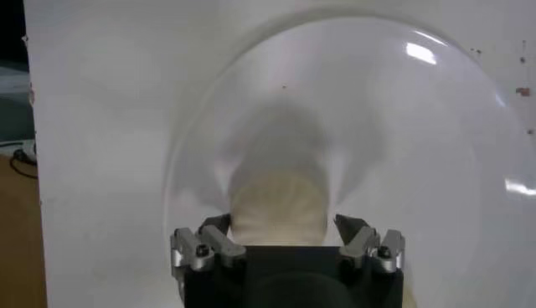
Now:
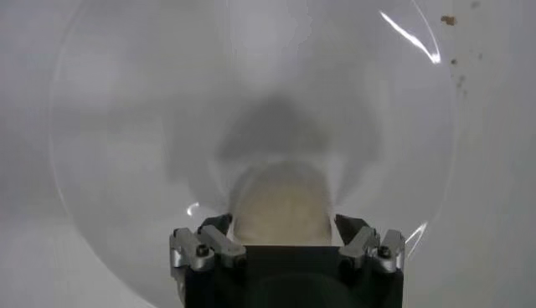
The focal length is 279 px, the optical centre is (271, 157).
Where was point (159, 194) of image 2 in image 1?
hidden
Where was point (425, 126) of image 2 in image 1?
[504, 200]
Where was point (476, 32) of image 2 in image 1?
out of view
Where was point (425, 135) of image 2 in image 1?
[505, 208]
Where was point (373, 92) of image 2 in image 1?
[451, 168]
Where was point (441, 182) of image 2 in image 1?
[523, 254]
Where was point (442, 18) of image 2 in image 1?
[517, 91]
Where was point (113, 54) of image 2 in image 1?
[215, 148]
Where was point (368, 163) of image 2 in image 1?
[446, 236]
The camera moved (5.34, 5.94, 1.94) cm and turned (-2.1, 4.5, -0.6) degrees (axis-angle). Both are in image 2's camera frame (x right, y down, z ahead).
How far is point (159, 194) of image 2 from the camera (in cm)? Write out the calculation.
In image 1: hidden, so can't triangulate
Depth ≈ 22.3 cm
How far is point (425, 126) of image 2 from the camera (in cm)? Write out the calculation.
In image 1: (504, 200)
Lens distortion: small
With the camera's turn undone = (504, 200) rotated by (2.1, -4.5, 0.6) degrees = (468, 190)
Disparity in y = 190 − 126 = 64 px
Pixels from centre = 190 − 157 = 33 px
Depth = (focal length × move down − pixels from centre × move ahead) / disparity = (279 × 5.94 − 33 × 1.94) / 64 = (1657.26 − 64.02) / 64 = 1593.24 / 64 = 24.9 cm
